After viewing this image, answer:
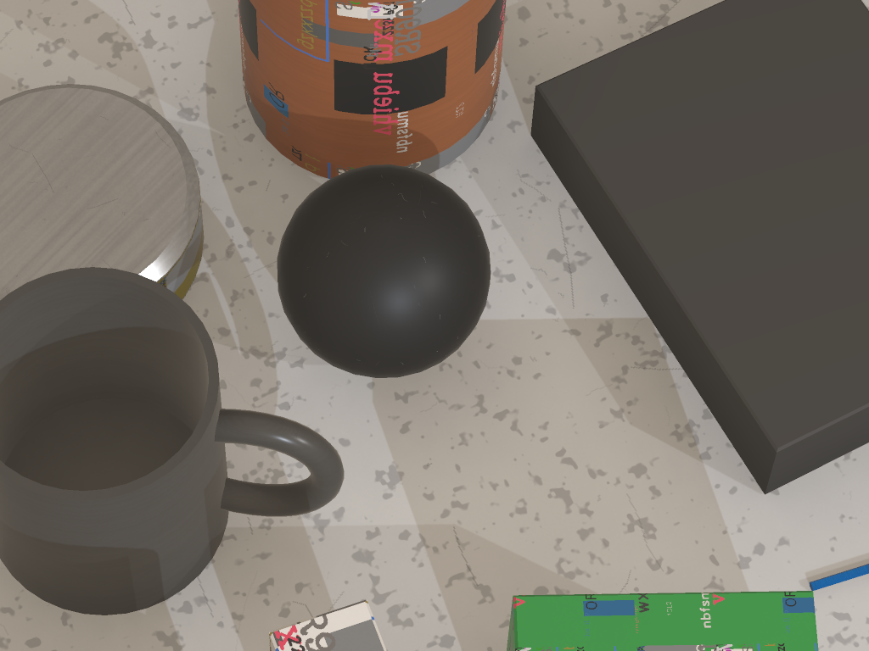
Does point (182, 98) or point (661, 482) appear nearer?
point (661, 482)

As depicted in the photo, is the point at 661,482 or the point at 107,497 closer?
the point at 107,497

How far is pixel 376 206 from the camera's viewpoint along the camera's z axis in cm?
92.9

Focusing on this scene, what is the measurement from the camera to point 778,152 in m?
0.981

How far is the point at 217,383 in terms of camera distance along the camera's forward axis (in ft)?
2.887

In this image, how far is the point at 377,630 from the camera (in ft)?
2.769

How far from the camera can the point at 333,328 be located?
0.932 meters

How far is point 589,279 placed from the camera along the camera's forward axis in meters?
0.994

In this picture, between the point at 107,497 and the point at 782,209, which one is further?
the point at 782,209

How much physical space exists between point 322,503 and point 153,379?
7.1 centimetres

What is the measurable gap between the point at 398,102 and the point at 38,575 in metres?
0.185

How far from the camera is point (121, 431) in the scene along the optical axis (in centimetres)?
96.0

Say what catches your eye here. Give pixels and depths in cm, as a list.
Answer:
- ball [384,271]: 92.2 cm

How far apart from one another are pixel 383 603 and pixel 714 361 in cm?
12.7

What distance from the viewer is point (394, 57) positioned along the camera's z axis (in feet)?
3.070

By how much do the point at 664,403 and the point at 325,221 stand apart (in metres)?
0.128

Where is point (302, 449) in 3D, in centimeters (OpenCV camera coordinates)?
(-3.8, 3.6, 88.8)

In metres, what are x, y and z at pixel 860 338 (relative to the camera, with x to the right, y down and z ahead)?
(0.132, 0.004, 0.950)
